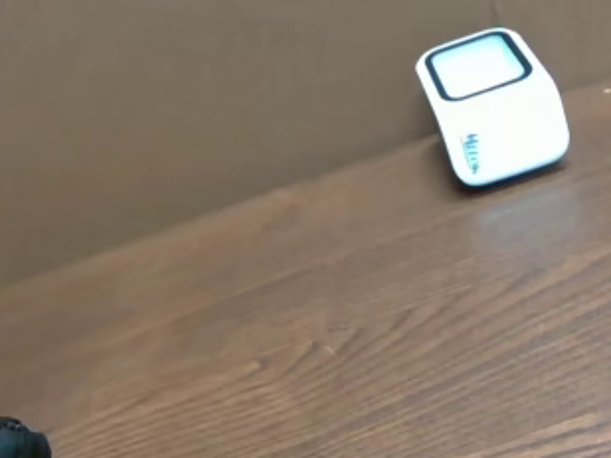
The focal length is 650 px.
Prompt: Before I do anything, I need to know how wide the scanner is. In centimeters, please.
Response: 9.2

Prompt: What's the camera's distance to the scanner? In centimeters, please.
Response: 47.3

